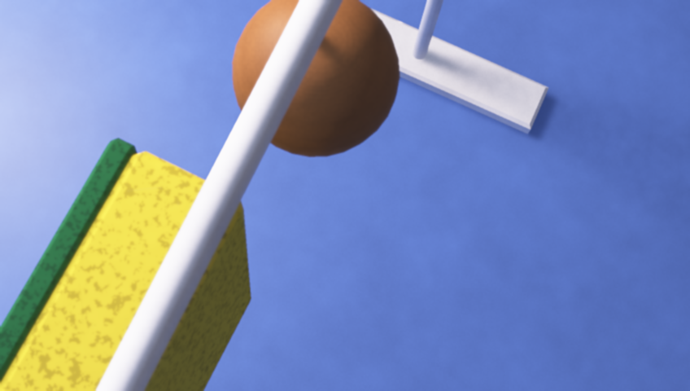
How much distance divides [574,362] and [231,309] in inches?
14.71

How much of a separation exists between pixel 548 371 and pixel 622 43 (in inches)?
8.41

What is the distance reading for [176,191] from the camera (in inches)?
9.88

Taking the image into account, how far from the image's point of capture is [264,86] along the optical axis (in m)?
0.243

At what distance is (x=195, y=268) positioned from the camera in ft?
0.758

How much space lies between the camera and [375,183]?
66.9 cm

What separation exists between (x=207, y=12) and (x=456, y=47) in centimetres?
15.5

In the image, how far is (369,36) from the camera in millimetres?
272

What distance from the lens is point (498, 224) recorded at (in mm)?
667

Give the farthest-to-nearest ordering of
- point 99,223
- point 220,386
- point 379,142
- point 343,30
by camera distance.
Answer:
point 379,142
point 220,386
point 343,30
point 99,223

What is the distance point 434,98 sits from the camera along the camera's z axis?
687mm

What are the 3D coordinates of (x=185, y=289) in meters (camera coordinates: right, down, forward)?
(-0.033, 0.019, 0.230)

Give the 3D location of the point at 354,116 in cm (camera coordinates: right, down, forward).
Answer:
(0.2, -1.9, 27.3)

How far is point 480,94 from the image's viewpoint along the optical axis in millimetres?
676

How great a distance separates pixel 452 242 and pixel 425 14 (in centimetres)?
13.5

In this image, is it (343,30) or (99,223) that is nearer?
(99,223)

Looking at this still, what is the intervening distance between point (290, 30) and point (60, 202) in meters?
0.437

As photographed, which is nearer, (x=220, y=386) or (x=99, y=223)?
(x=99, y=223)

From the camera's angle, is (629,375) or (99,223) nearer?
(99,223)

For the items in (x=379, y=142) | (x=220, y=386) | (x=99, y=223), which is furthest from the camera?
(x=379, y=142)

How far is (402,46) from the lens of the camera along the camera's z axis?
682mm

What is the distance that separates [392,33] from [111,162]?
0.449 meters

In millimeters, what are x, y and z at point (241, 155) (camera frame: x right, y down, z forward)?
(-22, -8, 237)
